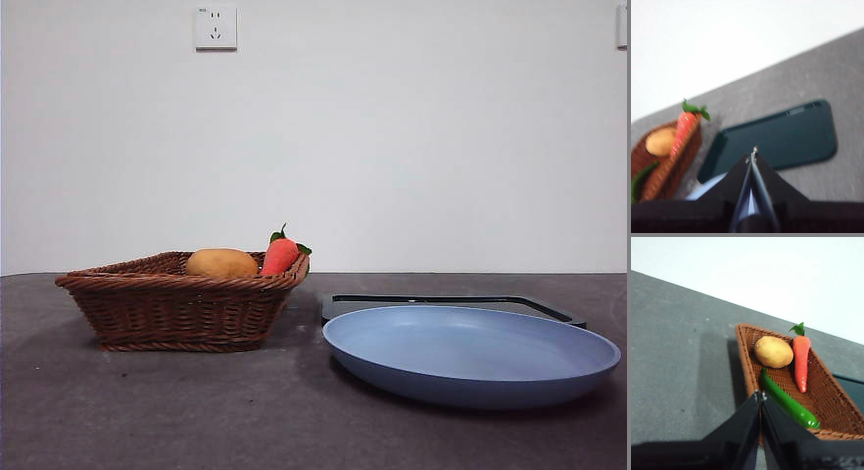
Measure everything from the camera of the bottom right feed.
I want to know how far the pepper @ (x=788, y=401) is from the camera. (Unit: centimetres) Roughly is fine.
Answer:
I'd estimate 34 centimeters.
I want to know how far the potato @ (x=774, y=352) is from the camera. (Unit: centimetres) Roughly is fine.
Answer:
I'd estimate 43 centimeters.
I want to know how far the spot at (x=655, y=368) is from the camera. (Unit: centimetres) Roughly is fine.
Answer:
I'd estimate 35 centimeters.
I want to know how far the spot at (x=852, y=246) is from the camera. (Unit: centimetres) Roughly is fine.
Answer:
I'd estimate 71 centimeters.
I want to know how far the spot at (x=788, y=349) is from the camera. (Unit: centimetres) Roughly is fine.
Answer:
I'd estimate 45 centimeters.
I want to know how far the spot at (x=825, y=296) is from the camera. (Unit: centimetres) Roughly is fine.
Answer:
I'd estimate 80 centimeters.
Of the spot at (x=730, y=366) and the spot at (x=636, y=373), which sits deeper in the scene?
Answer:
I think the spot at (x=730, y=366).
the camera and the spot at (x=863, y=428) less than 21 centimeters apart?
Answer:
no
